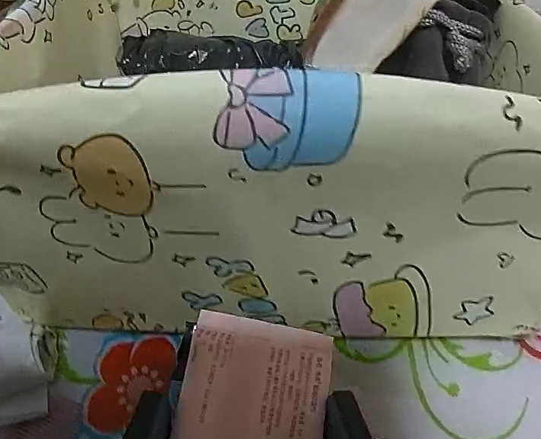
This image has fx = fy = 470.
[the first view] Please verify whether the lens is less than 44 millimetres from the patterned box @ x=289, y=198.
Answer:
No.
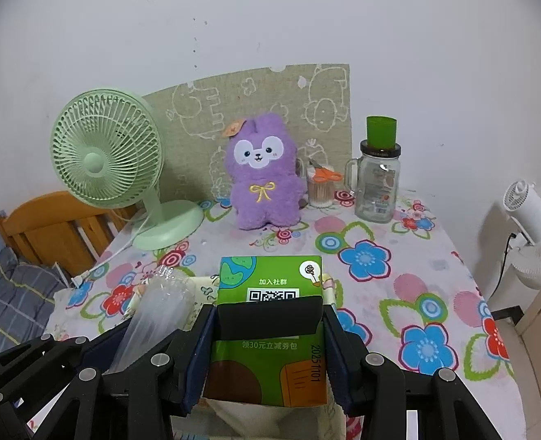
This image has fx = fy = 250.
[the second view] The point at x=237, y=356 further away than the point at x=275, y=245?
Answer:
No.
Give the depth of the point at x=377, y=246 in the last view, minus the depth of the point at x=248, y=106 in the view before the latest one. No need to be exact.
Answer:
293 millimetres.
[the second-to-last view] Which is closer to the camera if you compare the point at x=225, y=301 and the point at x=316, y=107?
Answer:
The point at x=316, y=107.
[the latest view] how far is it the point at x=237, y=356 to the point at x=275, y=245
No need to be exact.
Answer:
329 millimetres.
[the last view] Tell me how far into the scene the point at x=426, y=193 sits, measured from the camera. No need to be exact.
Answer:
539 millimetres.
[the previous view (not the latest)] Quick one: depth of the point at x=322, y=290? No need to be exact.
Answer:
132 millimetres.
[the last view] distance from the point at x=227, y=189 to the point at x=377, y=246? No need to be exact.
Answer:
362 millimetres.
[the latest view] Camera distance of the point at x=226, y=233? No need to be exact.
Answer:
472 millimetres.
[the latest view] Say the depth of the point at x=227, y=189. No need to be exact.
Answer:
588 millimetres.
